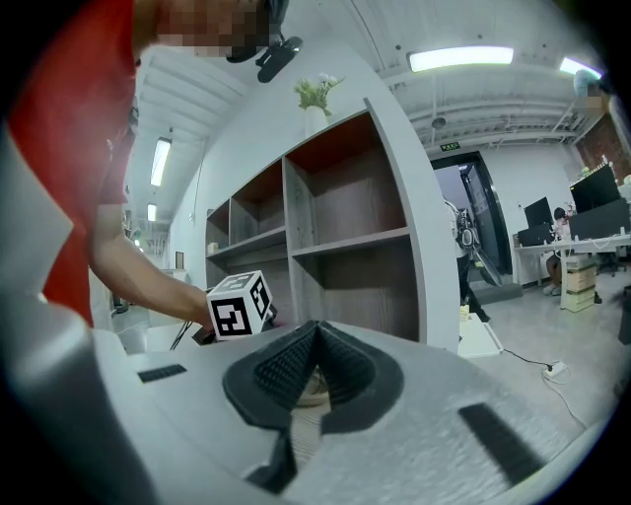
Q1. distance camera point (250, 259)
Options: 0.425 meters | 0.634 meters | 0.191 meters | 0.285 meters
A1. 0.634 meters

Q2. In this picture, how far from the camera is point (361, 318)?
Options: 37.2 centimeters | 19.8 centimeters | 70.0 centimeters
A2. 37.2 centimeters

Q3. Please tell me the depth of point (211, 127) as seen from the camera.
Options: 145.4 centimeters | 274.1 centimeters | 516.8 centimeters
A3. 145.4 centimeters

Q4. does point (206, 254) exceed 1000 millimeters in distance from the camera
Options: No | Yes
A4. No

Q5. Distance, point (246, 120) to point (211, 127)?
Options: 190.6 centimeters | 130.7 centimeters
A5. 130.7 centimeters

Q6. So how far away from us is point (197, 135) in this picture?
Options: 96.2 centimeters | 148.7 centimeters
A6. 148.7 centimeters

